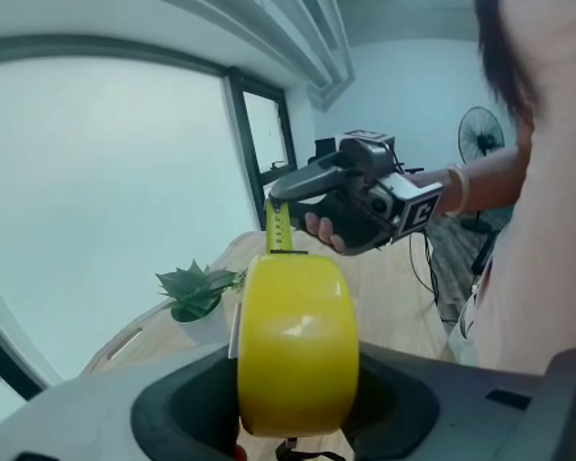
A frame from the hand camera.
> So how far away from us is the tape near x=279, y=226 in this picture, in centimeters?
about 19.2 centimeters
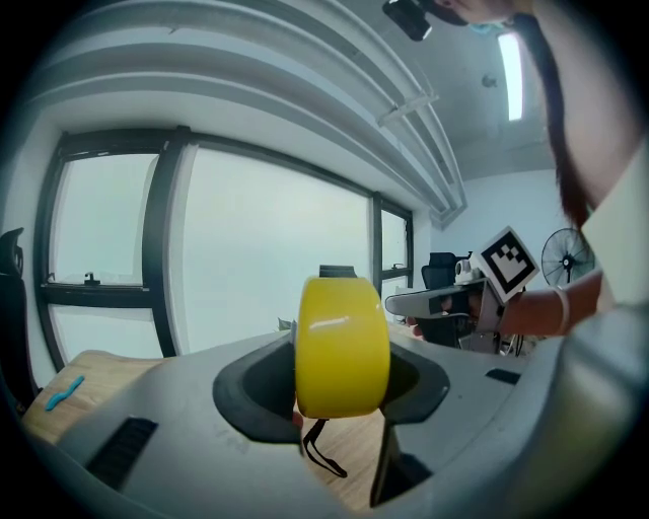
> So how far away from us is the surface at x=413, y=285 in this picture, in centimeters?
about 196.8 centimeters
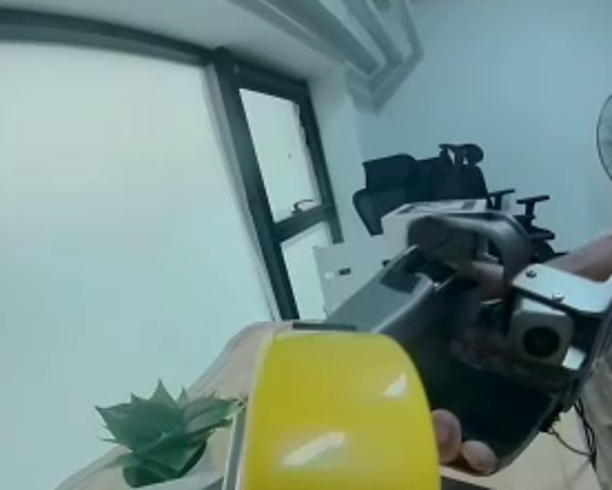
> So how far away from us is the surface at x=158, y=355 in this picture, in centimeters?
about 98.4 centimeters
